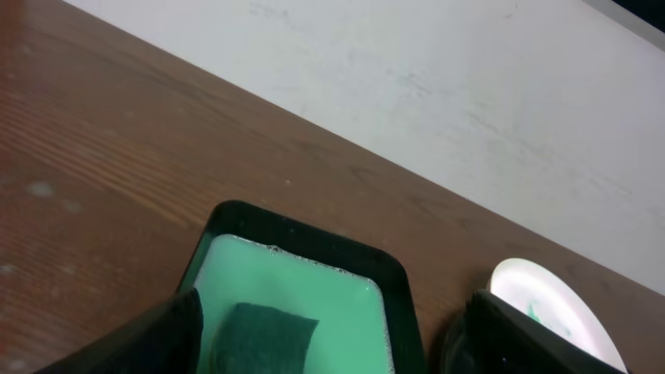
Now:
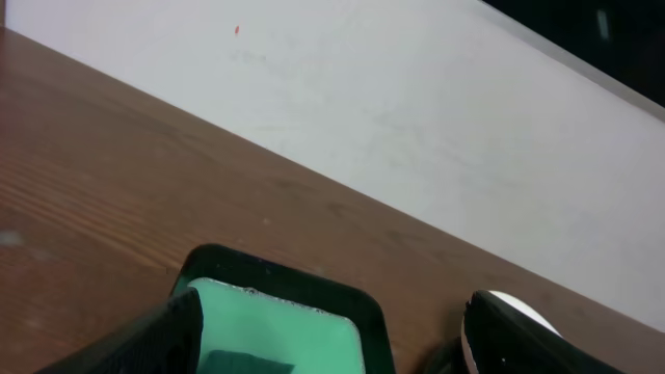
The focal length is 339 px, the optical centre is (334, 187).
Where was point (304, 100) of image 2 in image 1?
[328, 59]
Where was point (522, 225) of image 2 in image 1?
[550, 195]
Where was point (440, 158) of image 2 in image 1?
[467, 122]
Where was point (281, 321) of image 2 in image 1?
[304, 279]
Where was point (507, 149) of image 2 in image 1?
[541, 113]
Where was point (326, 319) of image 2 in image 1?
[349, 279]
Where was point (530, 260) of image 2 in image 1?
[556, 231]
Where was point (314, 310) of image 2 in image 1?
[337, 270]
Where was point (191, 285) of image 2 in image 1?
[215, 242]
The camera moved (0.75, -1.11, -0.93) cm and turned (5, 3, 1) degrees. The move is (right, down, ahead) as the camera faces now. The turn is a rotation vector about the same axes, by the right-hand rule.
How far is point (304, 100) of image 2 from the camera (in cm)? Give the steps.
In image 1: (328, 59)
Lens distortion: small
With the camera's turn undone = (328, 59) rotated by (-5, -3, -1) degrees = (309, 92)
Parallax in y = 92 - 100 = -8 px, too small to triangulate
Estimated depth: about 57.4 cm
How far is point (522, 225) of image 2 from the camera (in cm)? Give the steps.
In image 1: (550, 195)
Lens distortion: small
With the camera's turn undone = (550, 195) rotated by (-5, -3, -1) degrees = (527, 220)
Parallax in x = 527 - 522 = 5 px, too small to triangulate
Estimated depth: about 65.3 cm
